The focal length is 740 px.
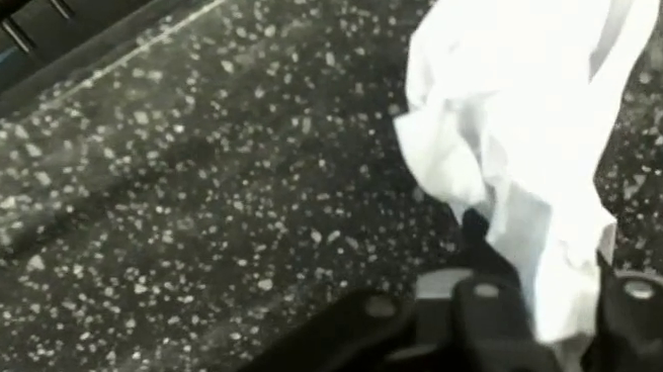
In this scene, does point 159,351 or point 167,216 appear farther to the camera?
point 159,351

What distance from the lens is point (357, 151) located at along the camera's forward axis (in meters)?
0.179

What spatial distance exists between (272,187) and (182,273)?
0.035m

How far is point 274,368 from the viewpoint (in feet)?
0.346

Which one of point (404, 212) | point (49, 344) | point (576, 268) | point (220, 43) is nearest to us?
point (576, 268)

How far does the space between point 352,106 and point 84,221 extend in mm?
74

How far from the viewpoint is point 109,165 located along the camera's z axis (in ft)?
0.597

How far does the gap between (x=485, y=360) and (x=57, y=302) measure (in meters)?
0.140

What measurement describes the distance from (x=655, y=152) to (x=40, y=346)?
0.170 m

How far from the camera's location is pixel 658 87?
169 millimetres

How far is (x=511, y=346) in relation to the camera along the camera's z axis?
0.333 ft

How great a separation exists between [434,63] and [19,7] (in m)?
0.426

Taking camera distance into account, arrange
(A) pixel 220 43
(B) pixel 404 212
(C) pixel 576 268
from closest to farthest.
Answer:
1. (C) pixel 576 268
2. (A) pixel 220 43
3. (B) pixel 404 212

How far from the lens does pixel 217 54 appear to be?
0.551 ft

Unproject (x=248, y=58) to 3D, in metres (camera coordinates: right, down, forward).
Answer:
(-0.019, -0.029, 0.168)

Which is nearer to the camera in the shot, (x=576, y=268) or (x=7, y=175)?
(x=576, y=268)

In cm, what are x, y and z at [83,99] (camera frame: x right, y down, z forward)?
(-5.6, -2.0, 17.4)

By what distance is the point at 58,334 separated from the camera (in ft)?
0.683

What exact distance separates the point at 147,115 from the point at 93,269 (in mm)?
47

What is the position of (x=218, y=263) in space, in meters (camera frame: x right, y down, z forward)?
(-0.029, 0.020, 0.196)

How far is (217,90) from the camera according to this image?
172 millimetres

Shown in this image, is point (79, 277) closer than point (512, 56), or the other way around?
point (512, 56)

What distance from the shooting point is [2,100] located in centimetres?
19.0
